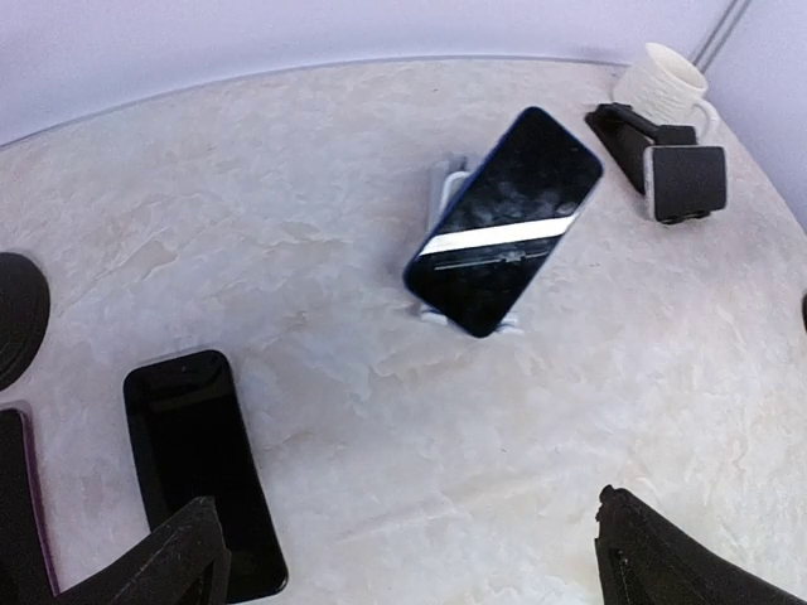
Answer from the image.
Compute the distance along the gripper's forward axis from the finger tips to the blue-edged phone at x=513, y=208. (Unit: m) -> 0.21
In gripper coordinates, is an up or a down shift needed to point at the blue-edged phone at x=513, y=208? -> up
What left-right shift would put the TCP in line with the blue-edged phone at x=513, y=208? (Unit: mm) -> 68 right
